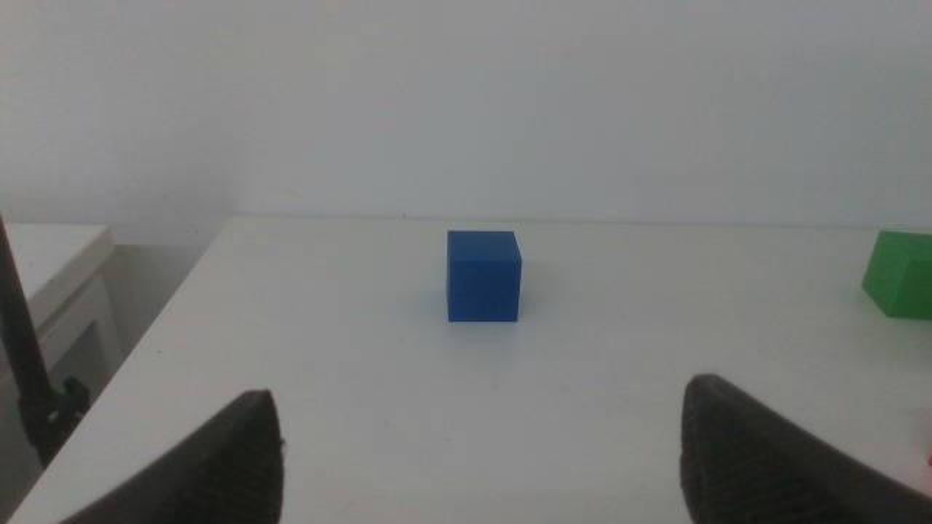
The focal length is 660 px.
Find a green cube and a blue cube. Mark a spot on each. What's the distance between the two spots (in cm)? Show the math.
Green cube: pixel (900, 272), depth ≈ 49.4 cm
Blue cube: pixel (484, 274), depth ≈ 46.9 cm
Offset in the image plane ≈ 31.1 cm
Depth offset = 49.4 − 46.9 = 2.5 cm
Straight-line distance = √(offset in the image plane² + depth offset²) = √(31.1² + 2.5²) = 31.2 cm
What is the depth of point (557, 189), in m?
0.640
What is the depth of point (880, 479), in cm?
8.1
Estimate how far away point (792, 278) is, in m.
0.565
